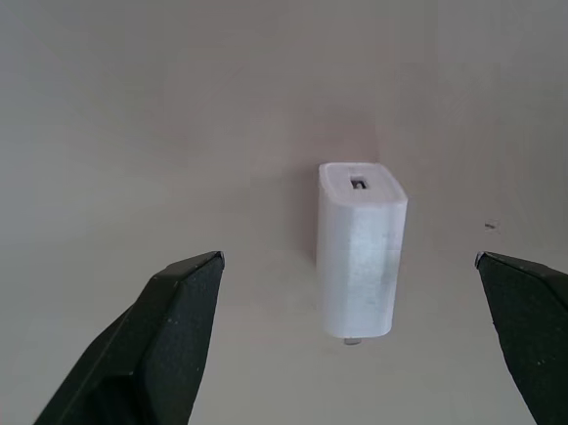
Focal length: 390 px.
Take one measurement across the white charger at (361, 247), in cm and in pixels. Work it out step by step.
Real size ~ 6.1 cm
Edges: (359, 342), (363, 163)
Apparent size = sqrt((363 - 359)**2 + (342 - 163)**2) = 179 px
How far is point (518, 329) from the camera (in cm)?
8.4
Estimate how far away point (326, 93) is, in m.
0.129
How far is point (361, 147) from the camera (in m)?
0.138
